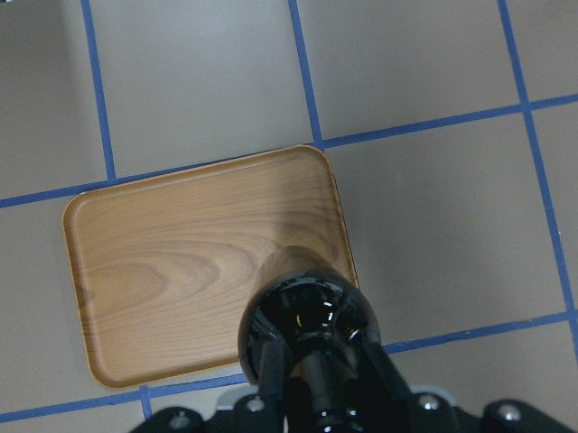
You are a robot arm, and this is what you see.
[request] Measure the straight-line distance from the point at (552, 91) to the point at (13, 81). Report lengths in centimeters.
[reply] 63.8 centimeters.
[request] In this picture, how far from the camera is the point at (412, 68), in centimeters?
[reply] 49.2 centimeters.
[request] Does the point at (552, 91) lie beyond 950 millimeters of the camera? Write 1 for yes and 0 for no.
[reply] 0
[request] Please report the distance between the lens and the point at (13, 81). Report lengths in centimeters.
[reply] 49.7 centimeters.
